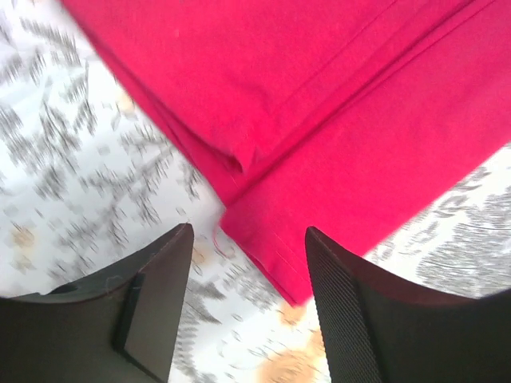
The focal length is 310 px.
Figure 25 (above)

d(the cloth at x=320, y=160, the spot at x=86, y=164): 13.4 cm
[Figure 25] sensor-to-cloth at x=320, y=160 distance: 19.0 cm
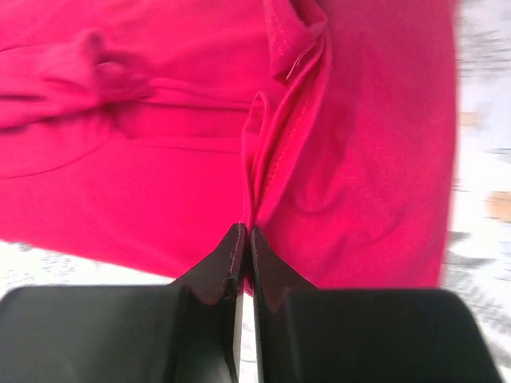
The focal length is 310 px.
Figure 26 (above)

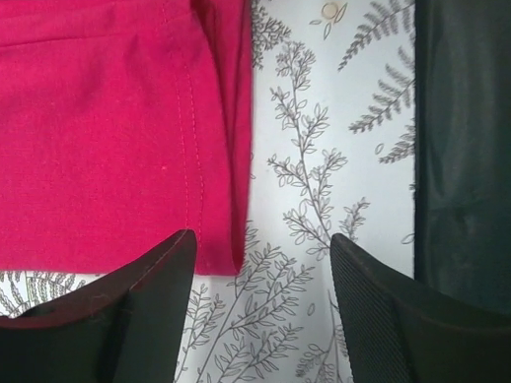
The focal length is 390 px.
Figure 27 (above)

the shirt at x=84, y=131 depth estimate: 18.3 cm
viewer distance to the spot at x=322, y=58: 17.8 cm
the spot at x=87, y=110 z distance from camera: 18.2 cm
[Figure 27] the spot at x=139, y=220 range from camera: 18.2 cm
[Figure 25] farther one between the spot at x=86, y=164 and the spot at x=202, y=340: The spot at x=202, y=340
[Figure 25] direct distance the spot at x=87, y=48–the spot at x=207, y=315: 17.0 cm
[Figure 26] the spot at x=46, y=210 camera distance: 26.0 cm
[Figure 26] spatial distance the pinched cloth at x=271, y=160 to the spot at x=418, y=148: 9.4 cm
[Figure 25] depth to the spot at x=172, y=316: 11.7 cm
